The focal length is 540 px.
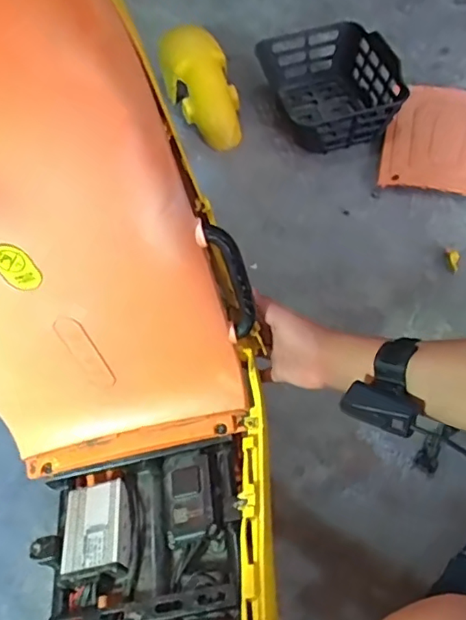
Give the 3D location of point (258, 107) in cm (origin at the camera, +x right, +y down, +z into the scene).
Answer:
(6.6, -48.8, 136.8)

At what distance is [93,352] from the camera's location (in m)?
0.57

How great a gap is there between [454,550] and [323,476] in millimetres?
215

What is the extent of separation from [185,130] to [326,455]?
0.80 m

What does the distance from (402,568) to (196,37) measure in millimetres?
1143

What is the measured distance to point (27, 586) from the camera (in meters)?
0.77

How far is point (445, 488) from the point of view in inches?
30.36

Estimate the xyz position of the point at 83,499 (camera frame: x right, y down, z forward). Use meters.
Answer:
(-0.172, 0.220, 0.625)

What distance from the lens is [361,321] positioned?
100.5 centimetres

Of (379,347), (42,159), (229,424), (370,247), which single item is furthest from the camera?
(370,247)

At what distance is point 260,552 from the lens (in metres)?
0.53

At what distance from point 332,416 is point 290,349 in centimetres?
29.1

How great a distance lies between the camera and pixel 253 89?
1346 millimetres

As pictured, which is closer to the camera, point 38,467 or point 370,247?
point 38,467

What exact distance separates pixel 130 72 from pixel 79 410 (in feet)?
1.16

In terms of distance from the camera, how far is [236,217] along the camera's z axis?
1098mm

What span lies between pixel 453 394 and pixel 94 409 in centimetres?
38.0

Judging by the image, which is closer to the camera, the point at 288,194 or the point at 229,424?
the point at 229,424

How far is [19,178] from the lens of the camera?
435 mm

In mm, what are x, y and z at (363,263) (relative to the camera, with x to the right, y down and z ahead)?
(258, -90, 1063)

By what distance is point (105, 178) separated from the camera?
45.0cm

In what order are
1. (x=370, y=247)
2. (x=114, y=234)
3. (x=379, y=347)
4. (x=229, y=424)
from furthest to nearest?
(x=370, y=247), (x=229, y=424), (x=379, y=347), (x=114, y=234)

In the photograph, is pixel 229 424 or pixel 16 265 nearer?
pixel 16 265
